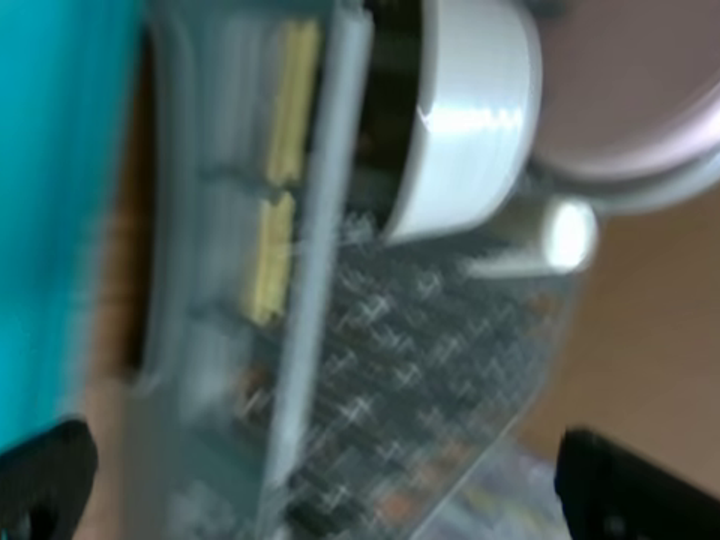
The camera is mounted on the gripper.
Question: Which one is farther, camera-wise: point [8, 84] or point [575, 425]?
Answer: point [575, 425]

Question: Which one is farther, camera-wise: point [705, 387] or point [450, 50]?
Answer: point [705, 387]

Question: Which one is farther, camera-wise: point [239, 240] or point [692, 450]?
Answer: point [692, 450]

